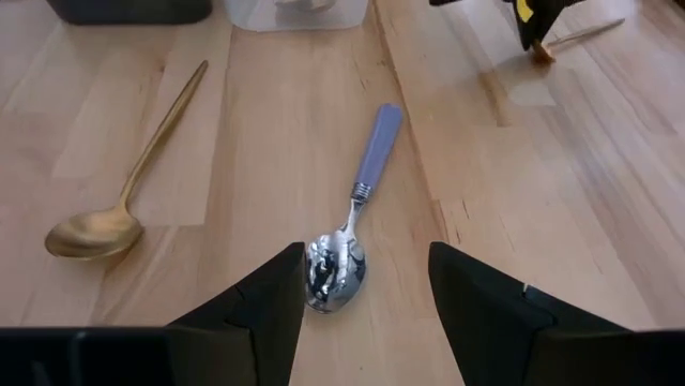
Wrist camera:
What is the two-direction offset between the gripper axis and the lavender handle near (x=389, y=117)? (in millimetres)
right: 24 and up: 20
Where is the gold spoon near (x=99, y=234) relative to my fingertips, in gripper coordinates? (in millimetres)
left: 139, down: 28 and forward: 67
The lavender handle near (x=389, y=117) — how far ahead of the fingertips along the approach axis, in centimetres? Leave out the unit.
16.0
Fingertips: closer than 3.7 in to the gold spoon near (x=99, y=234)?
no
